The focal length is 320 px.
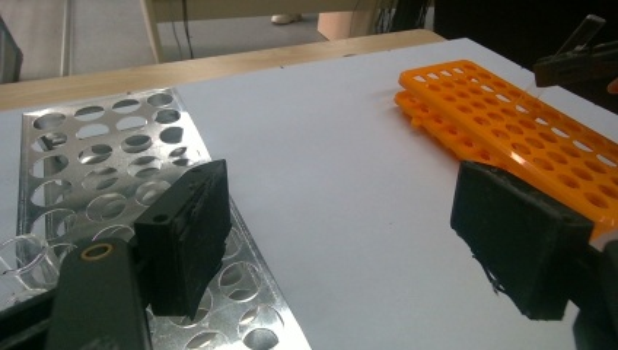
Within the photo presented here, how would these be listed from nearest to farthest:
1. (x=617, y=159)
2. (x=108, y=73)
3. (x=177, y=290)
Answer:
(x=177, y=290)
(x=617, y=159)
(x=108, y=73)

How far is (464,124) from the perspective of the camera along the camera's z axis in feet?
1.019

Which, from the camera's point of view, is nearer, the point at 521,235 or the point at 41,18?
the point at 521,235

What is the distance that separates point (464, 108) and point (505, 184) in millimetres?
287

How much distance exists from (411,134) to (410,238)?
0.148 metres

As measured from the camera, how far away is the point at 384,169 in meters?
0.319

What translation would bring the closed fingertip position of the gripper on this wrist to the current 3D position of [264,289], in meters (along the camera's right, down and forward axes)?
(-0.030, 0.045, 0.031)

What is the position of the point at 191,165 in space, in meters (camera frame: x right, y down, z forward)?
(-0.072, -0.006, 0.195)

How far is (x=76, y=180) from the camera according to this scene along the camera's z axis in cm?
17.7

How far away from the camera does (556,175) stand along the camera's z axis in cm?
26.3

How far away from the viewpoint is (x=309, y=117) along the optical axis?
369 mm

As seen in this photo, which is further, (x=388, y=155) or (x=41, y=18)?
(x=41, y=18)

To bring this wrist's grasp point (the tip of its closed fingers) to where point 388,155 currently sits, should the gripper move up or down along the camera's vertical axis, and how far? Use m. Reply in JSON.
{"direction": "up", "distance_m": 0.028}

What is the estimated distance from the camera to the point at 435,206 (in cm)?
29.1

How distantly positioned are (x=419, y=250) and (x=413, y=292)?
39 millimetres

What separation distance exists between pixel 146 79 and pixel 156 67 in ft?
0.117

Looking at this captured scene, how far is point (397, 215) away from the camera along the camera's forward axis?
0.280 metres

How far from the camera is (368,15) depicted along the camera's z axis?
1683mm

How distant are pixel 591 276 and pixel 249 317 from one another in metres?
0.116

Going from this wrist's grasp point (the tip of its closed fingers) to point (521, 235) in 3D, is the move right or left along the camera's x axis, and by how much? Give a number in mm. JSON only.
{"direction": "right", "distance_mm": 40}

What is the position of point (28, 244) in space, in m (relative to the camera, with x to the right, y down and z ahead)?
(-0.133, 0.033, 0.148)

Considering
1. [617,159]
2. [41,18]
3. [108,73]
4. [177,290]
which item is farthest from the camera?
[41,18]

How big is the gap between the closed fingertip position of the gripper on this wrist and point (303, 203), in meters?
0.166

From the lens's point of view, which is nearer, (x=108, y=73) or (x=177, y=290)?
(x=177, y=290)

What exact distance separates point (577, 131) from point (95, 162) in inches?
16.68

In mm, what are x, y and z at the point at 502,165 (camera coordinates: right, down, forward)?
(183, -9, 297)

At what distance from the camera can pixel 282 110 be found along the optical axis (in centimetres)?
37.4
